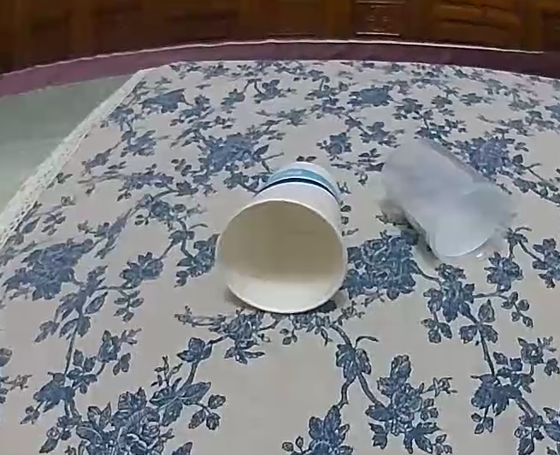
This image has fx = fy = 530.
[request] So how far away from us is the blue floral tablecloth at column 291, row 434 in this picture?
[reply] approximately 22.8 cm
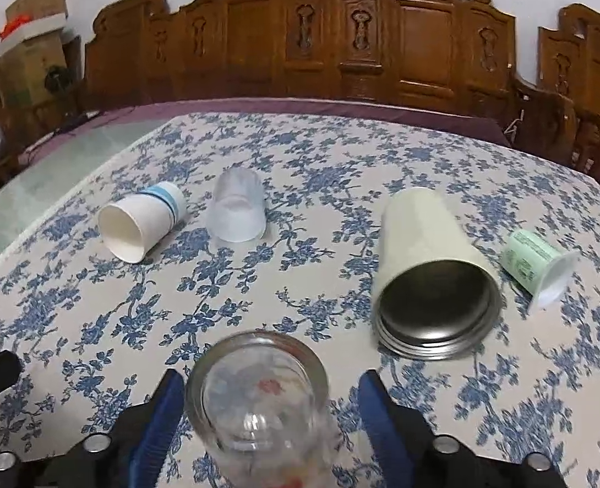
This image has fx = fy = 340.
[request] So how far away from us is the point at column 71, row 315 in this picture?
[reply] approximately 27.1 cm
